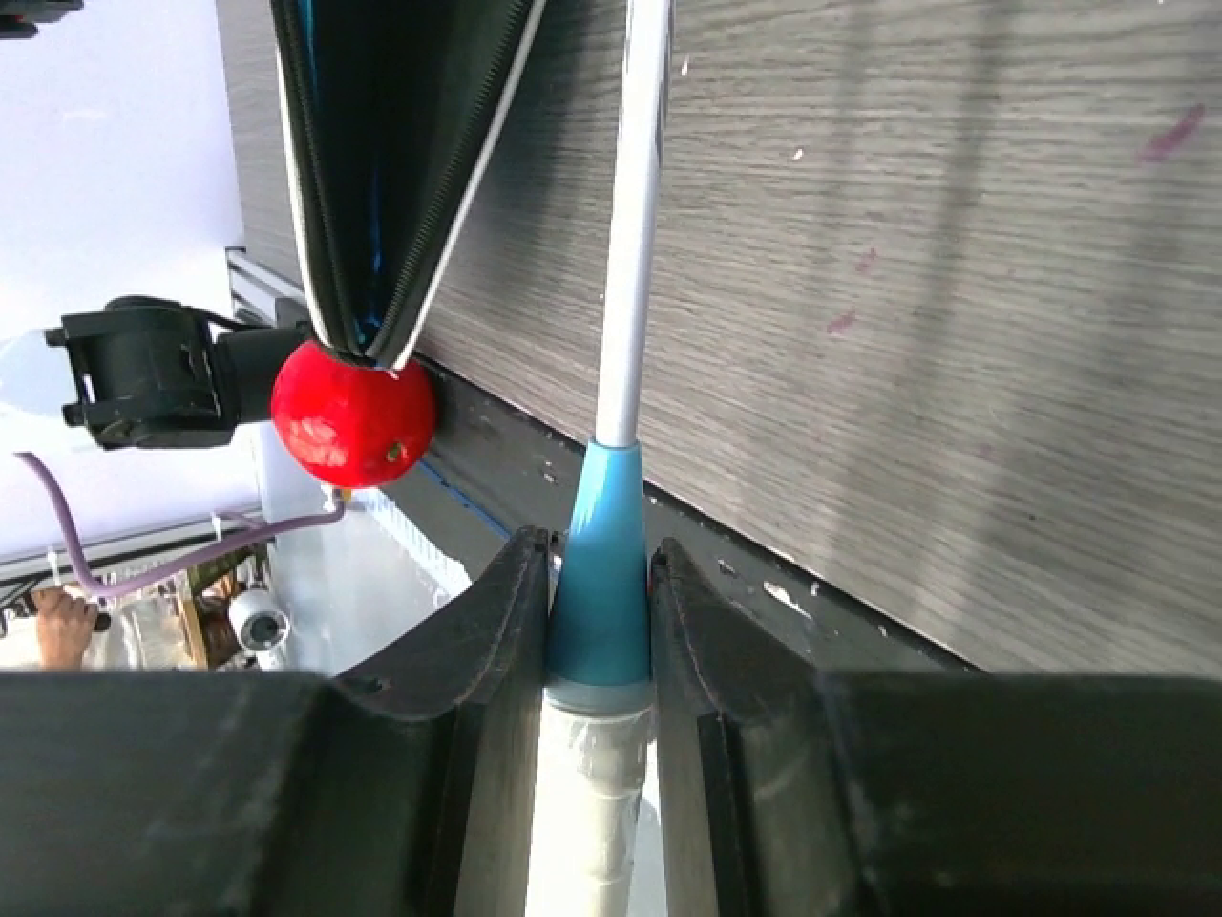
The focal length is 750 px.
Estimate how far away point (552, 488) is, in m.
0.312
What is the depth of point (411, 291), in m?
0.220
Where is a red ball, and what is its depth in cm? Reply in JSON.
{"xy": [358, 425], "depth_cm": 35.0}
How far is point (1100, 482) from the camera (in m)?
0.142
